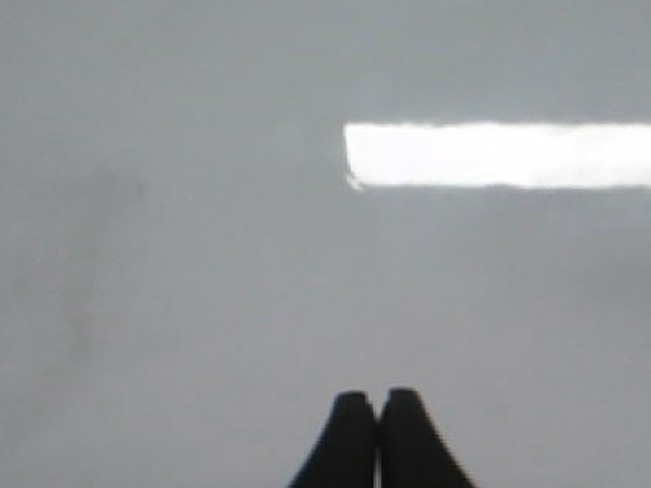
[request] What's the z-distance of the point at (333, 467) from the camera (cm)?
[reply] Around 9.0 cm
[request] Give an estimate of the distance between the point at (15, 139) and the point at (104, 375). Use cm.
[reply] Around 12.0 cm
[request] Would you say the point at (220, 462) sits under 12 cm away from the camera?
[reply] No
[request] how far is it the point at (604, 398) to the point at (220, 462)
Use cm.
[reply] Around 14.0 cm
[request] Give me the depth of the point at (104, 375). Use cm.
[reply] Around 31.5 cm
